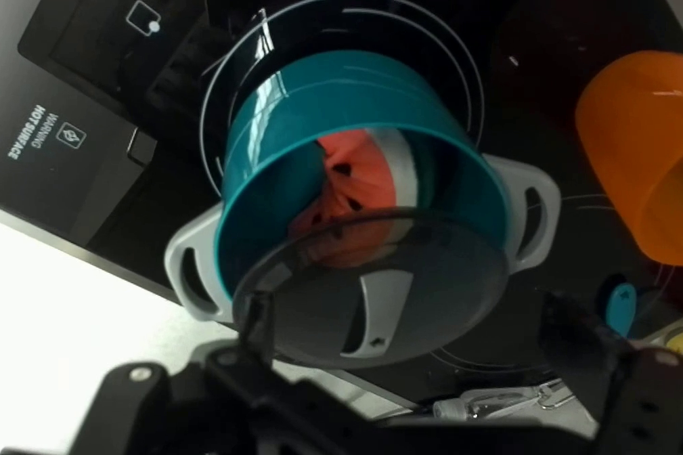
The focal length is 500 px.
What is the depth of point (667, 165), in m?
0.184
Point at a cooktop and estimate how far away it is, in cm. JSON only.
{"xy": [53, 114], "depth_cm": 23.1}
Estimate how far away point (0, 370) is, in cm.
36.1
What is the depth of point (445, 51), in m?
0.229
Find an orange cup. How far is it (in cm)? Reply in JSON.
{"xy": [657, 112], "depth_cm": 19.7}
